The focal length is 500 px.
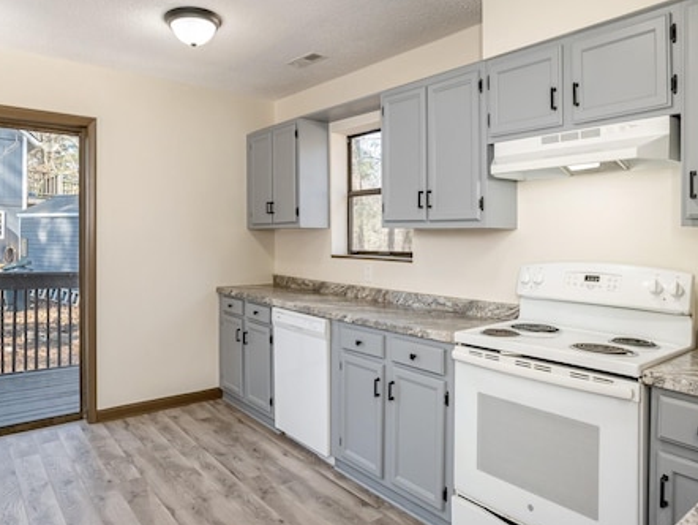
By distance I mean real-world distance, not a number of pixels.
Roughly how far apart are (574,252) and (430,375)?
0.93 m

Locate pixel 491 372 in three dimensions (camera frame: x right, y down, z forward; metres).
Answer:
(0.59, 0.46, 2.20)

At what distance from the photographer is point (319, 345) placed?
315cm

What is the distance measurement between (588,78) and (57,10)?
2780mm

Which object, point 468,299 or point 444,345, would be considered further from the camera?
point 468,299

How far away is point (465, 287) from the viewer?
3123mm

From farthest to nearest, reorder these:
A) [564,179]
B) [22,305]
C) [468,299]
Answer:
1. [22,305]
2. [468,299]
3. [564,179]

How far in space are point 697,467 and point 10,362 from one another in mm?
4386

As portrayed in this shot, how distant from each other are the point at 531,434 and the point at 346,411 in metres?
1.20

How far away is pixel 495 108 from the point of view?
253 cm

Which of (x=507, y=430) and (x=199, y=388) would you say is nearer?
(x=507, y=430)

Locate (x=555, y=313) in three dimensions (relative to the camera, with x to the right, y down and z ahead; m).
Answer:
(1.00, 0.25, 2.56)

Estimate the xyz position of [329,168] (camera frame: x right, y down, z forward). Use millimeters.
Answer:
(-171, -771, 4058)

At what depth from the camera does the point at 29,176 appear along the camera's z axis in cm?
348

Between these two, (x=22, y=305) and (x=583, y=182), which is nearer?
(x=583, y=182)

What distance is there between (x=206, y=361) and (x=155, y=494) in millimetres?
1643

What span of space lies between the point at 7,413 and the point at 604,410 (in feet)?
12.7

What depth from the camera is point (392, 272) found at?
3605 mm

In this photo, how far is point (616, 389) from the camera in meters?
1.81

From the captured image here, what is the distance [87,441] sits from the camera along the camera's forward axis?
3353 millimetres

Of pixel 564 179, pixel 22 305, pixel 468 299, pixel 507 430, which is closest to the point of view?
pixel 507 430

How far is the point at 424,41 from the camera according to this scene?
3300 millimetres

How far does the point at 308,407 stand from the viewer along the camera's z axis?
3.26 metres
